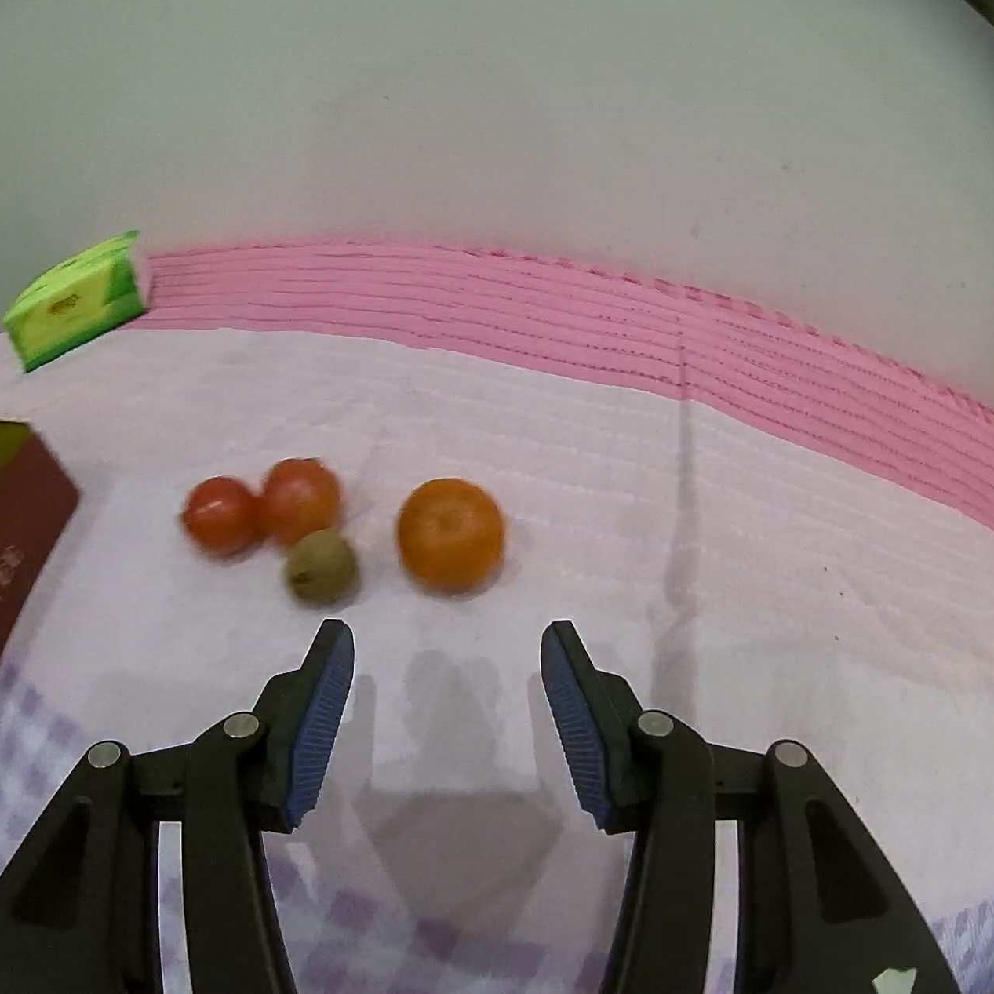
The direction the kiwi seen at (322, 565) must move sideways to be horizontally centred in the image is right.
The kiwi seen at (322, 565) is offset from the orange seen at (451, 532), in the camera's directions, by 4.3 centimeters to the left, 1.1 centimeters down and 0.2 centimeters forward.
